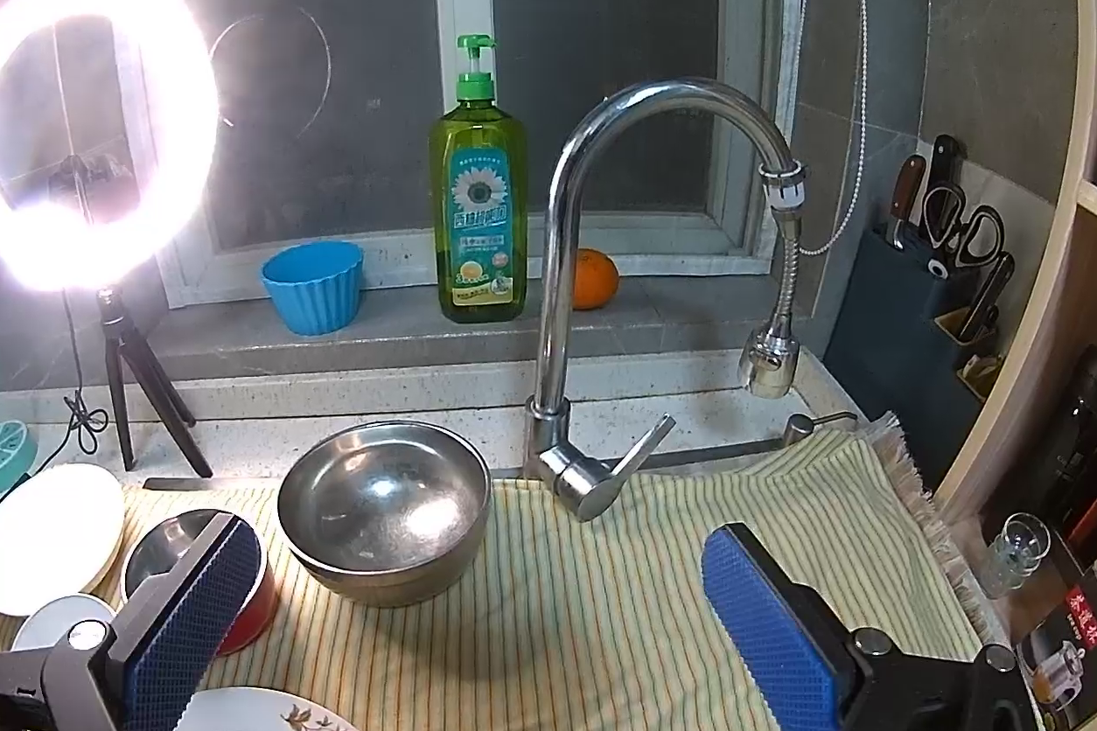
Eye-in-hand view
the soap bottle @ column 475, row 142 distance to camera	45 cm
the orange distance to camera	54 cm
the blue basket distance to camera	50 cm
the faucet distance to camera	38 cm
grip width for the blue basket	9 cm
